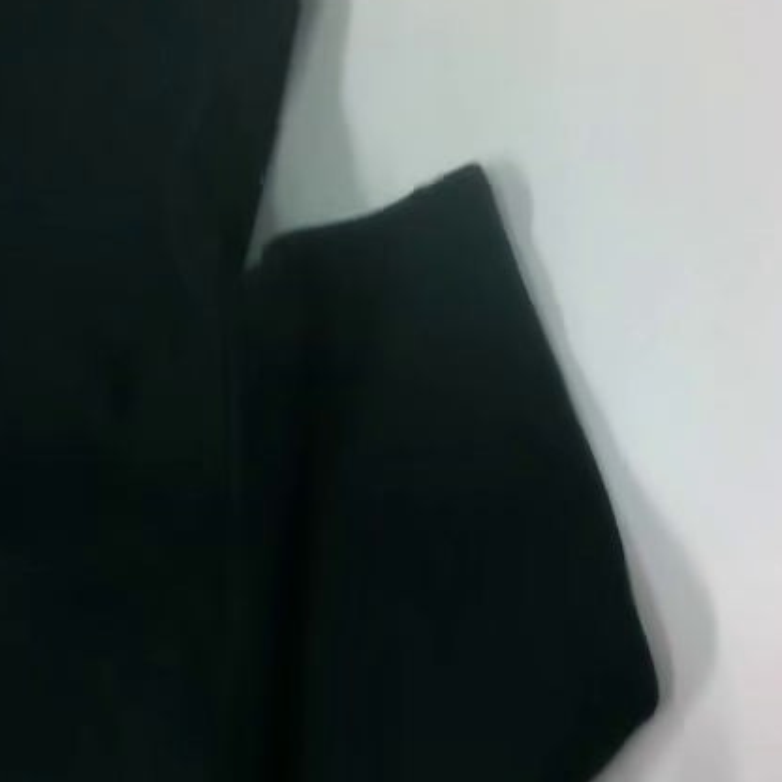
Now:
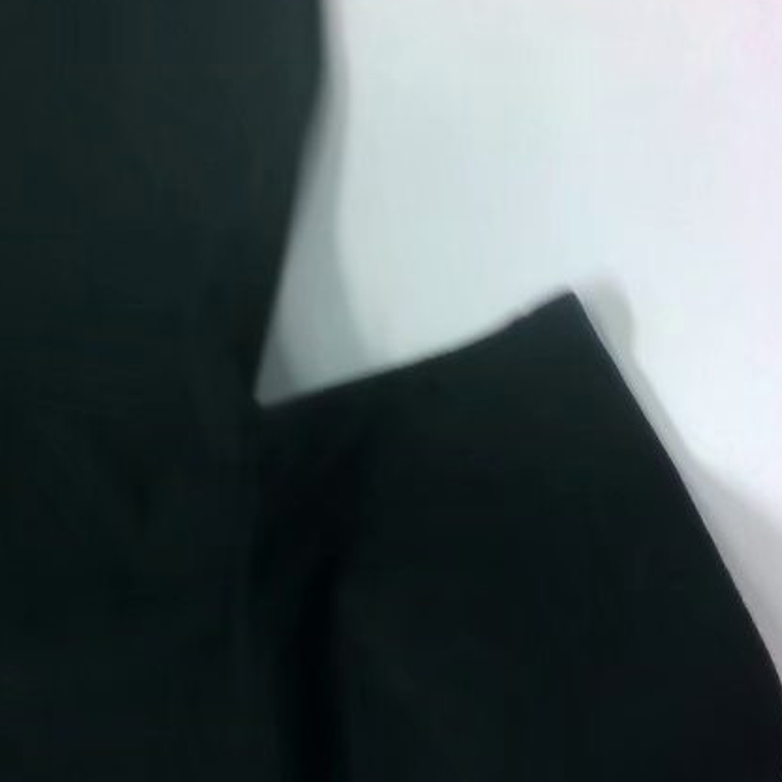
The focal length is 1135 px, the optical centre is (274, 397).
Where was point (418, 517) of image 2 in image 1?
[431, 387]
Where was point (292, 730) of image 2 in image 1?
[291, 621]
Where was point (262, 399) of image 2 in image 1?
[250, 257]
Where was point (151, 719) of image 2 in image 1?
[134, 610]
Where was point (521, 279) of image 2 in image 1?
[550, 113]
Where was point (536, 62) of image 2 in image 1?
out of view
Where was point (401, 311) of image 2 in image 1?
[410, 154]
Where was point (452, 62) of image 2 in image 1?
out of view
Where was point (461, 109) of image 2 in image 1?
out of view
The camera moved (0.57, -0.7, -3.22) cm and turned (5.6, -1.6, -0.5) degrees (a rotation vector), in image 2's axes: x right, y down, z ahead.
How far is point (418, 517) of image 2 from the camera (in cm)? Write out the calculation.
In image 1: (431, 387)
Lens distortion: small
Corrected for the turn = (431, 387) rotated by (-5.6, 1.6, 0.5) degrees = (464, 500)
Parallax in x = 464 - 418 = 46 px
Pixels from centre = 464 - 274 = 190 px
Depth = (focal length · move right - pixels from centre · move ahead) / parallax = (1135 · 0.57 - 190 · (-3.22)) / 46 = (646.95 - (-611.8)) / 46 = 1258.75 / 46 = 27.4 cm
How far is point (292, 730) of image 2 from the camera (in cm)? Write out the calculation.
In image 1: (291, 621)
Lens distortion: small
Corrected for the turn = (291, 621) rotated by (-5.6, 1.6, 0.5) degrees = (321, 739)
Parallax in x = 321 - 292 = 29 px
Pixels from centre = 321 - 274 = 47 px
Depth = (focal length · move right - pixels from centre · move ahead) / parallax = (1135 · 0.57 - 47 · (-3.22)) / 29 = (646.95 - (-151.34)) / 29 = 798.29 / 29 = 27.5 cm
